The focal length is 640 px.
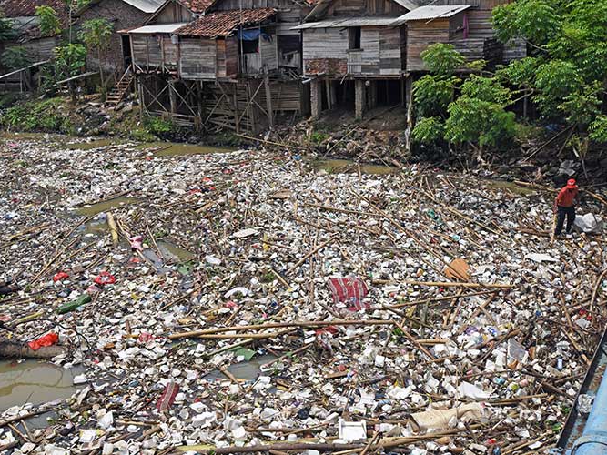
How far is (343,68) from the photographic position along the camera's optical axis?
62.2 ft

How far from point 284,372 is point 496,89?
963 centimetres

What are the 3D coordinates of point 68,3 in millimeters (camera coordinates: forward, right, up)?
(27747, -10341, 9880)

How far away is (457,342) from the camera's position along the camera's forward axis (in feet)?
27.6

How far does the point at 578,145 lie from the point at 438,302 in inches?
278

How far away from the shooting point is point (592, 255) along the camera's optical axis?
10.9m

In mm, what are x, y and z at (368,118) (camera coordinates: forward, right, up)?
(19318, 1958, 3297)

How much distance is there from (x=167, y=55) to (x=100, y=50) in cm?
600

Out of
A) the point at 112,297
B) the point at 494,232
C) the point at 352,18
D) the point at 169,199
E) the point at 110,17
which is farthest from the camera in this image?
the point at 110,17

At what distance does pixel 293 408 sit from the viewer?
24.0ft

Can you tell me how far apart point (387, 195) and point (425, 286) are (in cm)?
459

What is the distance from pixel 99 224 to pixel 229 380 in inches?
269

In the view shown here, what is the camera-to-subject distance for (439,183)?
15.1 metres

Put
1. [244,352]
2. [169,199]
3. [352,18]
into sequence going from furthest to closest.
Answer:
[352,18]
[169,199]
[244,352]

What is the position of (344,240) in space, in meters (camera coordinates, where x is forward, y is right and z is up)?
(11.70, 0.75, -0.24)

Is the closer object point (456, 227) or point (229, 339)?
point (229, 339)

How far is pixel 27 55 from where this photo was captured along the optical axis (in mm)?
28184

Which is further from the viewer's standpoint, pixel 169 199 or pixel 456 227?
pixel 169 199

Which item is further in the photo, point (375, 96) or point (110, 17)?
point (110, 17)

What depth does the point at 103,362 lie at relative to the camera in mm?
8431

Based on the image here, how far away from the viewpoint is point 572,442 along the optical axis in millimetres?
5561

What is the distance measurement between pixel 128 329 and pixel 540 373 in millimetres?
5550

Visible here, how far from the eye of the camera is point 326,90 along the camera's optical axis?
2088 centimetres
